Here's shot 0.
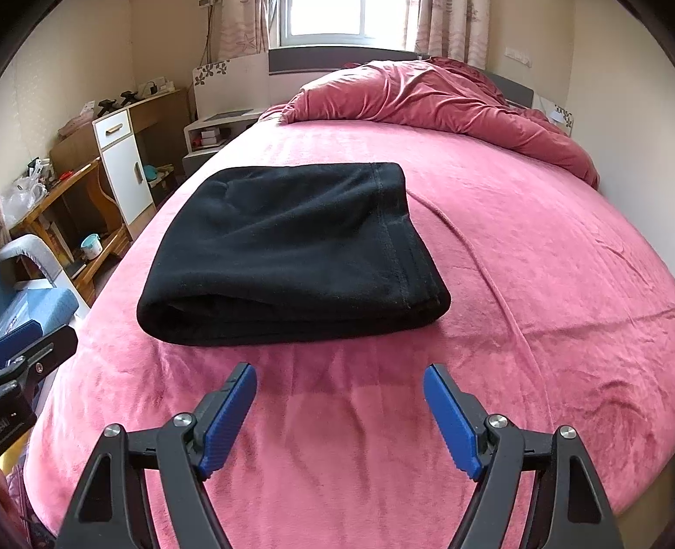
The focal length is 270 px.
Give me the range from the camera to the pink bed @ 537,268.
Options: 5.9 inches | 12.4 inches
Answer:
12.4 inches
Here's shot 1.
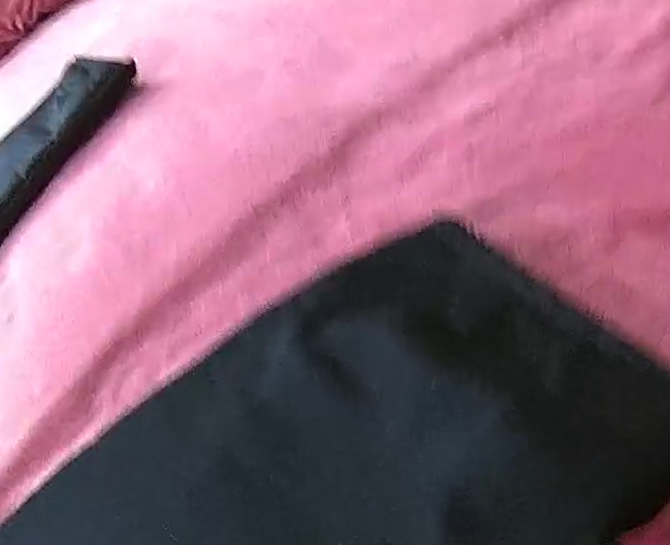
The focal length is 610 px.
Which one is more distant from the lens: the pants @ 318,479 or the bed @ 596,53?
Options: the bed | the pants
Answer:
the bed
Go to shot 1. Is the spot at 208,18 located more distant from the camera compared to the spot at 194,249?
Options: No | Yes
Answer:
Yes
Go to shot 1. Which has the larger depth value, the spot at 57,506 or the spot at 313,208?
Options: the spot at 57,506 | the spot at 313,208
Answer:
the spot at 313,208
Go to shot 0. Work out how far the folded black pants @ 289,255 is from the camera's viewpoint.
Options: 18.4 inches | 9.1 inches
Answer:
9.1 inches
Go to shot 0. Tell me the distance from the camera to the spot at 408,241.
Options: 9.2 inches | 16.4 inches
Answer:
9.2 inches
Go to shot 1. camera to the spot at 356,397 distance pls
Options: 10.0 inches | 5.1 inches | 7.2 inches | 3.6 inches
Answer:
7.2 inches
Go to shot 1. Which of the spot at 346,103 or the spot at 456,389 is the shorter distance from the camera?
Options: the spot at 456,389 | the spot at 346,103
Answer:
the spot at 456,389
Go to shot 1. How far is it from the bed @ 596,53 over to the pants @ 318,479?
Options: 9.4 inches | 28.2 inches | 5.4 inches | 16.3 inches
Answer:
9.4 inches
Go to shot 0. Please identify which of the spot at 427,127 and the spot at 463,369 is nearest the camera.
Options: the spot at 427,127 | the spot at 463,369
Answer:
the spot at 463,369
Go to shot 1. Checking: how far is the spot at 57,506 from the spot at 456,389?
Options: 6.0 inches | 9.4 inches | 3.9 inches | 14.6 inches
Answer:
6.0 inches
